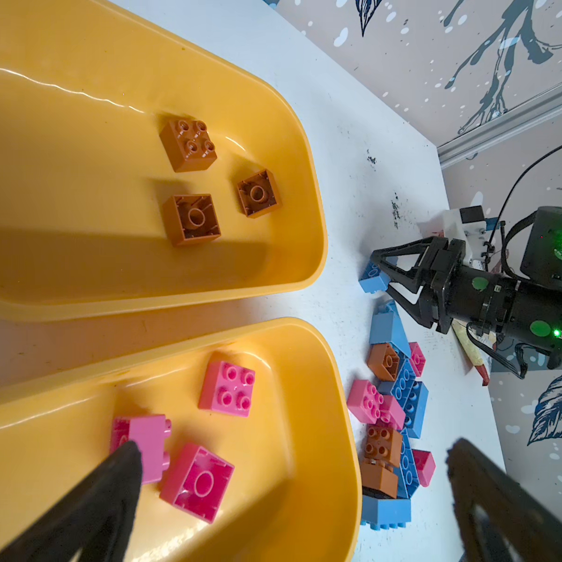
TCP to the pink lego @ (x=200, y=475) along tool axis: 6.0 centimetres
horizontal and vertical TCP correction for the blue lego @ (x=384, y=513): 8.7 centimetres to the right and 23.8 centimetres down
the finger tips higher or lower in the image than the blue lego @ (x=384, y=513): Higher
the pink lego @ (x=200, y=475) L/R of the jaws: Left
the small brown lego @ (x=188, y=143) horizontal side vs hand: Left
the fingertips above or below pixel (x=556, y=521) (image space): Above
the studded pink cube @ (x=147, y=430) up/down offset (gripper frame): 6.1 centimetres down
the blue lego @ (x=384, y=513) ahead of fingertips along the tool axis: 11.0 centimetres
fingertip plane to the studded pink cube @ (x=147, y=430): 5.6 centimetres
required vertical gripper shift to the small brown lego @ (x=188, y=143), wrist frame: 6.3 centimetres up
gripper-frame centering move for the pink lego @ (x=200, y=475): 5.8 centimetres to the left and 10.4 centimetres down
